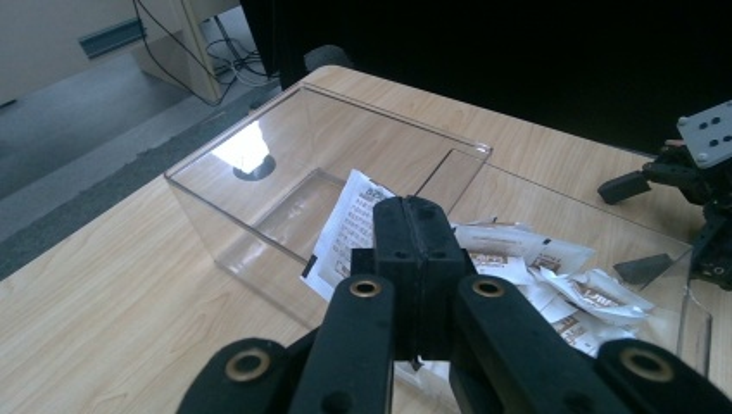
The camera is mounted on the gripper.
[request] Depth to the box at (259, 214), please. (Unit: mm)
[reply] roughly 387 millimetres
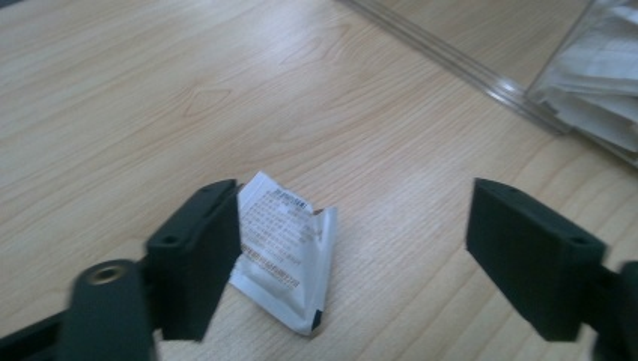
[request] Depth to the small white packet at (282, 248), please. (Unit: mm)
[reply] roughly 137 millimetres
